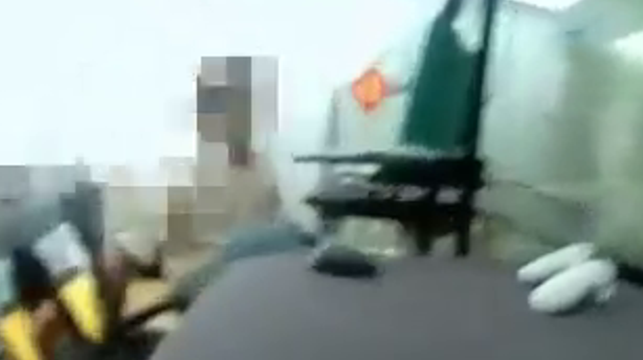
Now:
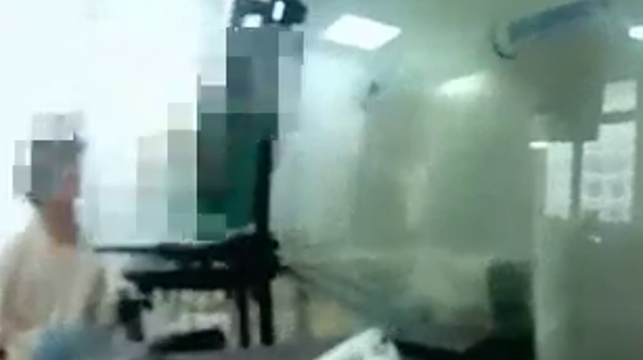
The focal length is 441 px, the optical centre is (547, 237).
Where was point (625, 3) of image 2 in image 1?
out of view
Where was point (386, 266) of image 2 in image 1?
[587, 200]
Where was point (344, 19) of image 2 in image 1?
out of view
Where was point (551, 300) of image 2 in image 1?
out of view
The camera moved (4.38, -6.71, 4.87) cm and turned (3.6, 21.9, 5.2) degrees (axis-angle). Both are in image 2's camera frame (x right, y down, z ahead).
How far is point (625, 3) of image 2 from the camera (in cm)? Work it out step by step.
Match in image 1: out of view, so can't triangulate
Depth ≈ 53.8 cm
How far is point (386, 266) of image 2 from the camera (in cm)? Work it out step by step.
Match in image 1: (587, 200)
Lens distortion: too large to triangulate
Depth ≈ 97.5 cm
